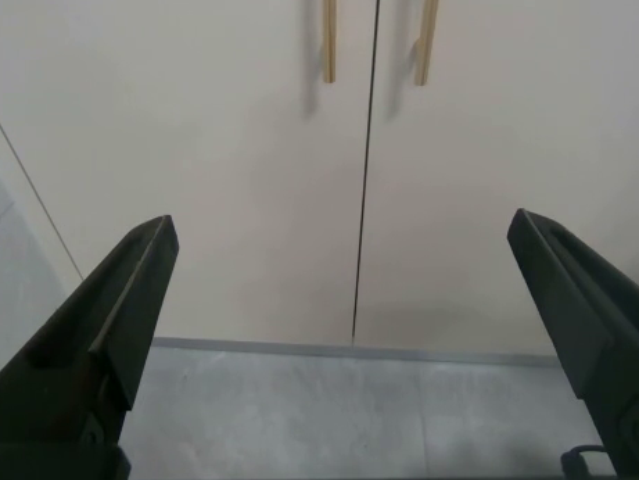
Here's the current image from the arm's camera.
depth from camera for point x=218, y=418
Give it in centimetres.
72.8 centimeters
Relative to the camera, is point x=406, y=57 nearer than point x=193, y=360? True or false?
true
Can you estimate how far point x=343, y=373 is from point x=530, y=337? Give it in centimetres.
30.6 centimeters
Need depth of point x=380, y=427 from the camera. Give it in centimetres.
71.6 centimeters
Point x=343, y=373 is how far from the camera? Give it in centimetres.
77.5 centimeters
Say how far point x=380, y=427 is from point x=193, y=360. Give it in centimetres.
34.6 centimeters
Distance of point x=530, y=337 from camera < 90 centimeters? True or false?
true
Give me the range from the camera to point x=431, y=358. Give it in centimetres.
78.5 centimeters
